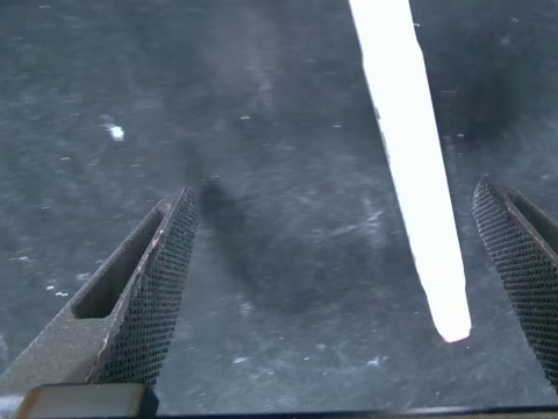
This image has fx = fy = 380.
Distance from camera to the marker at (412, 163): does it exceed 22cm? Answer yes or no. no
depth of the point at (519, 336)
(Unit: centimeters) About 17.4cm.
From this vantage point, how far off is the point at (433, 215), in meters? About 0.143m from the camera.
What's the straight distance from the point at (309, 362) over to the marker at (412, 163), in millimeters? About 102mm apart.
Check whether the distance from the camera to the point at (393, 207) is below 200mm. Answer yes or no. yes
